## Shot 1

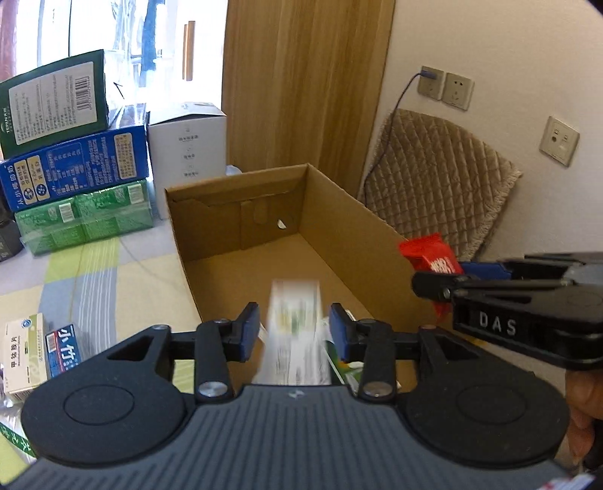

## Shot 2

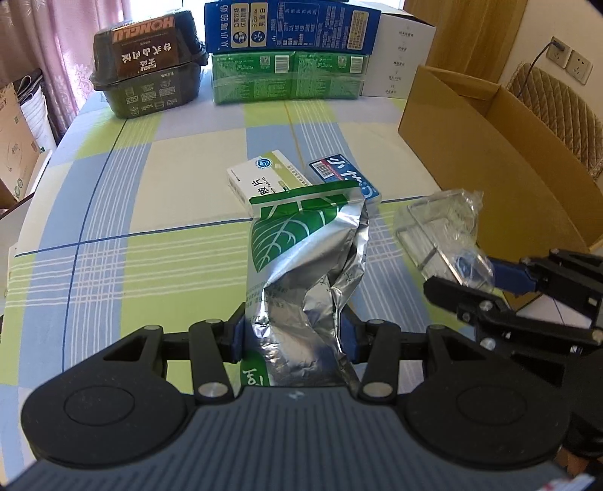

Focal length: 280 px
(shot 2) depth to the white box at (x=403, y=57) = 42.5 cm.
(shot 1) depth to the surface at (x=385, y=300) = 32.6 cm.
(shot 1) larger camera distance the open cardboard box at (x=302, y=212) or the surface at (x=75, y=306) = The open cardboard box at (x=302, y=212).
